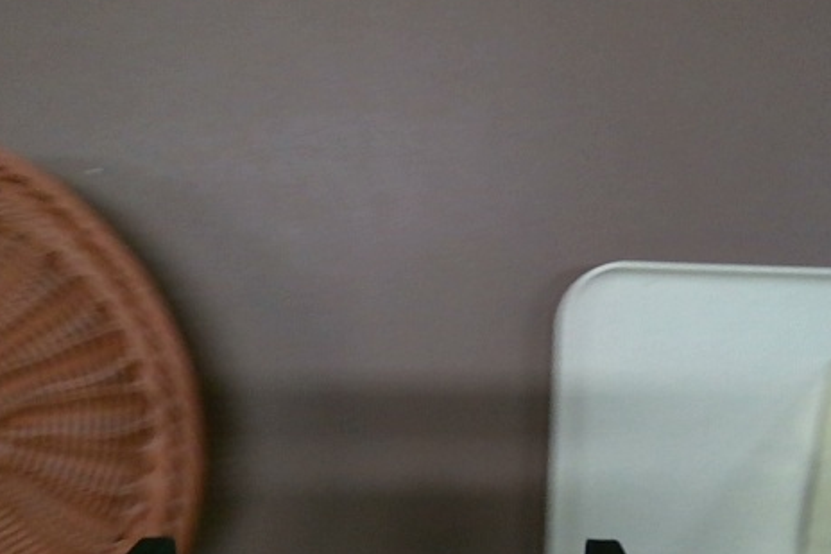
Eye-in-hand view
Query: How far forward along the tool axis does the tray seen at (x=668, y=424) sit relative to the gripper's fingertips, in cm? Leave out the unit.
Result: 21.3
